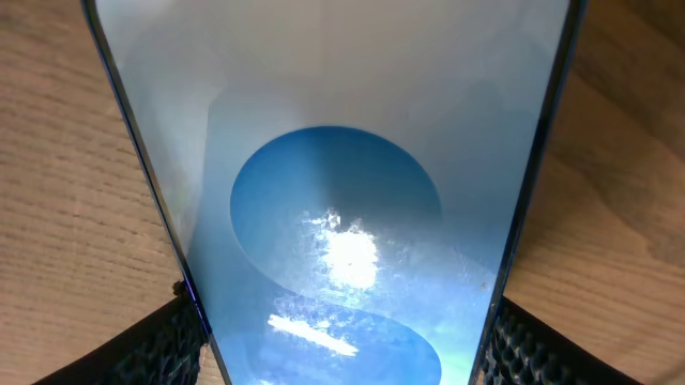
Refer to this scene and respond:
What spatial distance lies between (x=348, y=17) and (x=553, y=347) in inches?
2.91

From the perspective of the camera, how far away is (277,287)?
0.086 meters

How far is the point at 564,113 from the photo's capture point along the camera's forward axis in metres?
0.074

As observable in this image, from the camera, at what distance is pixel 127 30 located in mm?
63

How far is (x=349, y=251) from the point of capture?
0.266 ft

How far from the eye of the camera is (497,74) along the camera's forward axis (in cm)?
6.6

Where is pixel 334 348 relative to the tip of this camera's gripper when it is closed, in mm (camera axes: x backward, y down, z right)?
(-1, 9, -2)

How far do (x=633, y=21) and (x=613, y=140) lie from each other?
0.081 ft

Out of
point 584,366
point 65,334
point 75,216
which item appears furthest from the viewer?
point 65,334

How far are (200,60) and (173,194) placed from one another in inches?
1.22

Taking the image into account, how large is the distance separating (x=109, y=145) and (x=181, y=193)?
0.018 m

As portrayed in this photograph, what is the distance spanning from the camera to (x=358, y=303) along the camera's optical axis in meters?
0.088

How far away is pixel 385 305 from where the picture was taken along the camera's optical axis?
0.290 ft

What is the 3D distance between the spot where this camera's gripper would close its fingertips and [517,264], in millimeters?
51

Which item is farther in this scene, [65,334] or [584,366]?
[65,334]

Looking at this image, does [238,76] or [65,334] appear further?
[65,334]

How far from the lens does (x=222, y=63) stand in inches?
2.52

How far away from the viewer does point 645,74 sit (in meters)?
0.070

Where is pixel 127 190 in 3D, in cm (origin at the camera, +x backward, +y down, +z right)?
(-8.1, -0.1, -5.1)

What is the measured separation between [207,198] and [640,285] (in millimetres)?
122

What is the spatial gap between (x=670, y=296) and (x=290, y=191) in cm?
11.8

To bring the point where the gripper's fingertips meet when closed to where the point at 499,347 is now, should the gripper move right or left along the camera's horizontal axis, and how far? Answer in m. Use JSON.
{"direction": "right", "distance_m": 0.041}

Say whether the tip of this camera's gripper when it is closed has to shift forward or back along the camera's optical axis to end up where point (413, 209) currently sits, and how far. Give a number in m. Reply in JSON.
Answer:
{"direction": "back", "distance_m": 0.018}

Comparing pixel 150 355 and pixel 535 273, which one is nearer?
pixel 150 355

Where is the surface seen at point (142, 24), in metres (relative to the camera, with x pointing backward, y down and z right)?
(-0.062, -0.030, -0.036)

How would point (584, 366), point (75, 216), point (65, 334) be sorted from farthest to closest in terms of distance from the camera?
point (65, 334) → point (75, 216) → point (584, 366)

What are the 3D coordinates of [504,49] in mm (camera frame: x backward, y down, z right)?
(-65, -27, 30)
